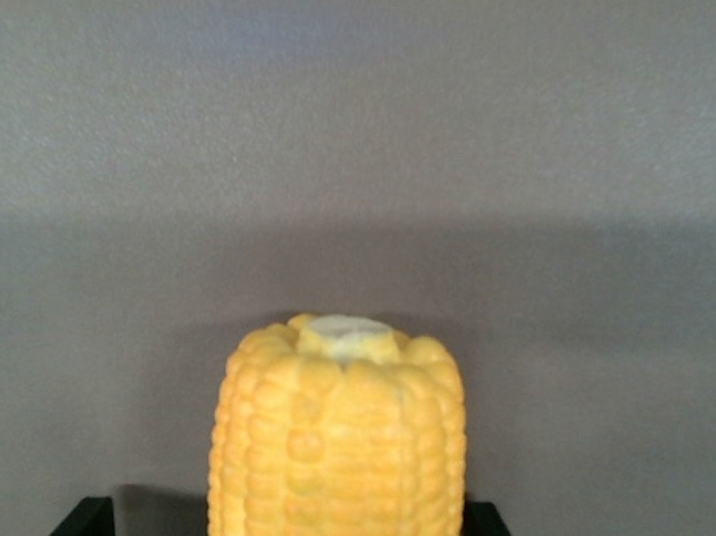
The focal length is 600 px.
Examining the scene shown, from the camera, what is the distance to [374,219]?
13.8cm

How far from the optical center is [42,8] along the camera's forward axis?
0.132 metres

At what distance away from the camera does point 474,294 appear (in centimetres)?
14.1

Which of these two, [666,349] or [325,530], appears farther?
[666,349]

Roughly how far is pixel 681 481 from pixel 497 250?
7.5 centimetres

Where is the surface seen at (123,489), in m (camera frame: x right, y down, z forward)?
(-0.059, 0.056, 0.144)

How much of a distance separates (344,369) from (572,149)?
7.5 cm

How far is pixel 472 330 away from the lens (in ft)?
0.464

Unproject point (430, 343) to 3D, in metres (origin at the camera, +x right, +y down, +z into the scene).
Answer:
(0.014, 0.015, 0.118)

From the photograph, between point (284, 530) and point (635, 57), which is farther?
point (635, 57)

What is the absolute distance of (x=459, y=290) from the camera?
140 mm

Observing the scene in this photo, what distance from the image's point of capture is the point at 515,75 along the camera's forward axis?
0.135 metres

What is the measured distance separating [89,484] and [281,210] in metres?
0.085

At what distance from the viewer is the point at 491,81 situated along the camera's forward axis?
0.444 feet

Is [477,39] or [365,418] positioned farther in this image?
[477,39]

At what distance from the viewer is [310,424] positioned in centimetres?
10.0

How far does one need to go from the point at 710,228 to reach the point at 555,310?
0.130 ft

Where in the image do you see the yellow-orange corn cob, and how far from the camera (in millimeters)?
(339, 498), 99 millimeters
